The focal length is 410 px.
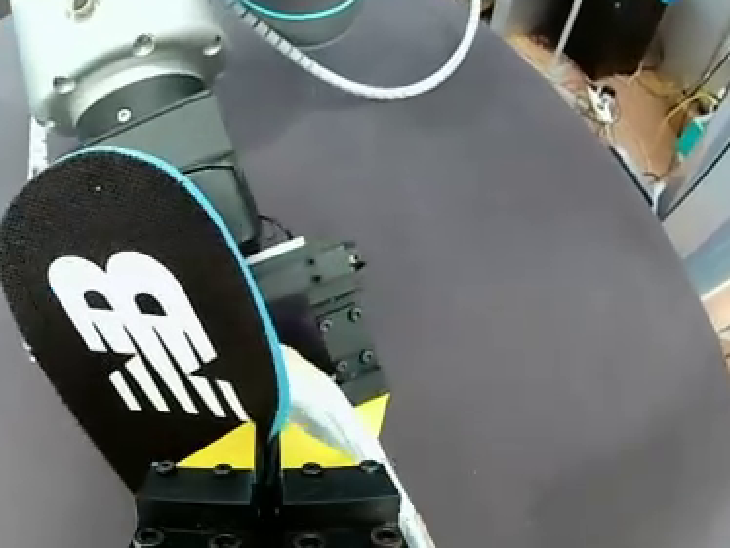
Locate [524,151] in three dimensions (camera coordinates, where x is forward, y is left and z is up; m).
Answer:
(0.325, -0.140, 0.101)

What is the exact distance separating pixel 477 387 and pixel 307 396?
5.54 inches

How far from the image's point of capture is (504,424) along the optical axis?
0.231 meters

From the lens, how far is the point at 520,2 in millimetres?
1496

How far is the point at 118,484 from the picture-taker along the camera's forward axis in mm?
190

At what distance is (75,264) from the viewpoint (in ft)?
0.281

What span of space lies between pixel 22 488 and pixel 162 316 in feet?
0.747

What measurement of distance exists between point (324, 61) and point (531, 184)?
21.8 cm

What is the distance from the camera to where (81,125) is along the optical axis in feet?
0.420

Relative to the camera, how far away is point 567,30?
1328 millimetres

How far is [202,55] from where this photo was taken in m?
0.142

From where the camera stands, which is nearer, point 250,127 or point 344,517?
point 344,517

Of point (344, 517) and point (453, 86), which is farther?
point (453, 86)

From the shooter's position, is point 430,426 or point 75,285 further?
point 430,426

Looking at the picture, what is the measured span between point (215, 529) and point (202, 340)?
4.8 cm

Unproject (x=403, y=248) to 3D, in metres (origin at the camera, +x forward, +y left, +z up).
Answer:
(0.274, -0.026, 0.017)

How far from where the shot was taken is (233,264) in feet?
0.299

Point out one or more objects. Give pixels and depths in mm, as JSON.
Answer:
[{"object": "single insole", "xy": [147, 336], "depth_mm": 96}]
